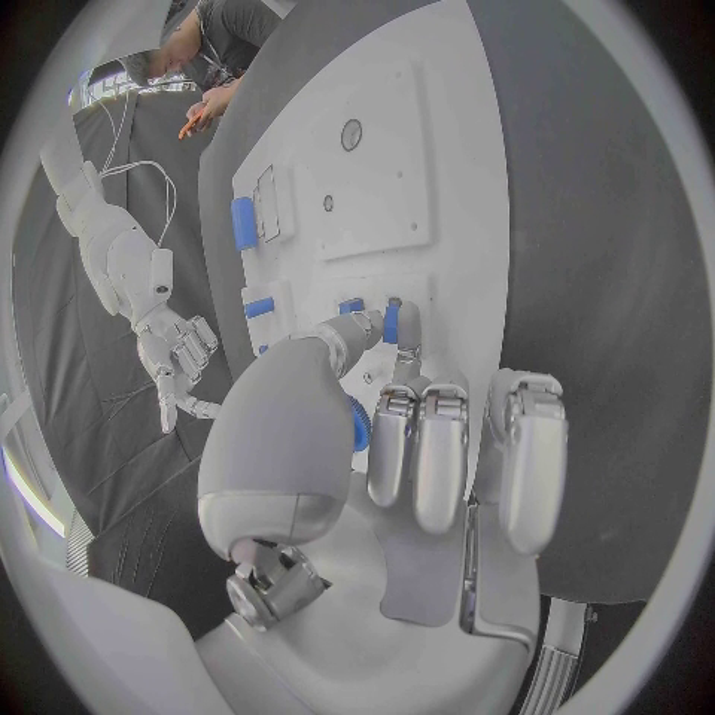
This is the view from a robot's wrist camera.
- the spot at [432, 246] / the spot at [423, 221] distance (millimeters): 16
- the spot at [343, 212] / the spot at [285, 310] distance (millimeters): 132
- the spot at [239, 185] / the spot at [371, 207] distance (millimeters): 299
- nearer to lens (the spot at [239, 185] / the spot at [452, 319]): spot at [452, 319]
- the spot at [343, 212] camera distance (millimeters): 154
